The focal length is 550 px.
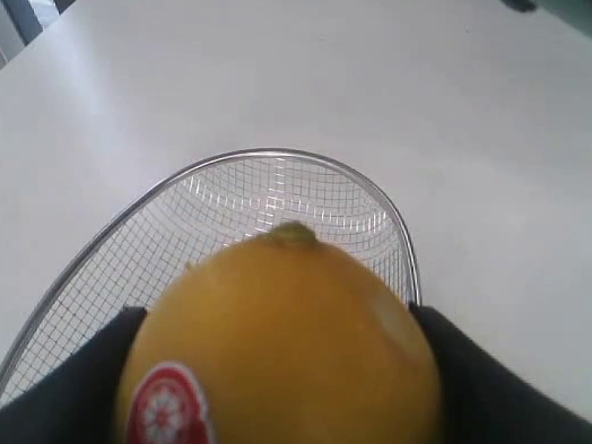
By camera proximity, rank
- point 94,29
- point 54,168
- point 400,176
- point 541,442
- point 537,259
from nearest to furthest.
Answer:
point 541,442 → point 537,259 → point 400,176 → point 54,168 → point 94,29

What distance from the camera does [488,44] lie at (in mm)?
556

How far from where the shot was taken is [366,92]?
53.1 cm

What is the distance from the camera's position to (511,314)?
1.194ft

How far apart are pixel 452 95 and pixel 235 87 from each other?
211mm

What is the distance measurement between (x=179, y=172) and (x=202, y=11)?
1.200 ft

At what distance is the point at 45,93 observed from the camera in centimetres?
59.3

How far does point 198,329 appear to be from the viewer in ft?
0.271

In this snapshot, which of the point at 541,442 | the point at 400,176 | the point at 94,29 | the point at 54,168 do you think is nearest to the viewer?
the point at 541,442

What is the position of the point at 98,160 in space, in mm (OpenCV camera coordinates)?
(-183, -57, 508)

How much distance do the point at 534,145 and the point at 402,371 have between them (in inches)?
16.66

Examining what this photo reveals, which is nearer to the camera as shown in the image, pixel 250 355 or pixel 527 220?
pixel 250 355

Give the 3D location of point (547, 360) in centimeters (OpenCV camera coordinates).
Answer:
(14.8, 8.2, 34.2)

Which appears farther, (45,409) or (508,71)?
(508,71)

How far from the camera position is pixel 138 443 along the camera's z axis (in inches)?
3.21

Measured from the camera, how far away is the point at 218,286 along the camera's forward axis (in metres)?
0.087

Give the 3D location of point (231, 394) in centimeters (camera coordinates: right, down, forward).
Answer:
(-0.9, 2.3, 7.6)

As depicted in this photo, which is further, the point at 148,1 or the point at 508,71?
the point at 148,1

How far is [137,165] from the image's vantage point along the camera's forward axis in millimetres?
498

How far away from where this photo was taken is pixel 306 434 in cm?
7.4

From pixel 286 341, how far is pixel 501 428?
3.0 cm

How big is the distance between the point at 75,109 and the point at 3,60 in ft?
2.202

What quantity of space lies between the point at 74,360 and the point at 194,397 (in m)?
0.026
